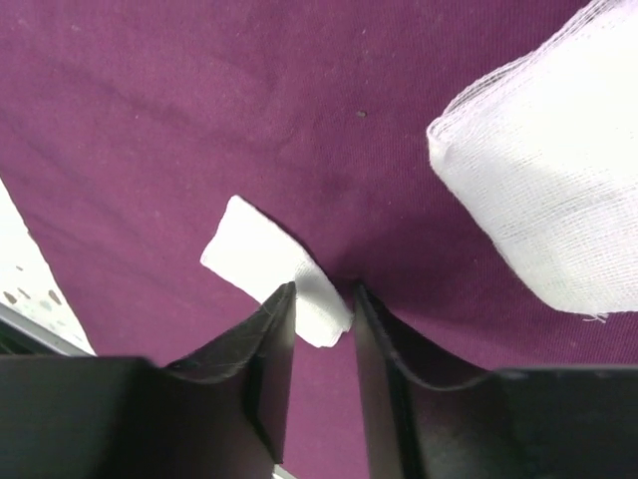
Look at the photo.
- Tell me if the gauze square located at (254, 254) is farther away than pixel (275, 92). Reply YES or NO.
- YES
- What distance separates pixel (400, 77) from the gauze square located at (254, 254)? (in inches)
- 3.6 inches
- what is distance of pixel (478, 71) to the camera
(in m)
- 0.085 meters
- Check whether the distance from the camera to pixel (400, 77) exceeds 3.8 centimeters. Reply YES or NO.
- YES
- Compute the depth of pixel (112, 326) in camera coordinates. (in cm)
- 29.0 centimeters
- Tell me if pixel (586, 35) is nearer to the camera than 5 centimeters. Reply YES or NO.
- NO
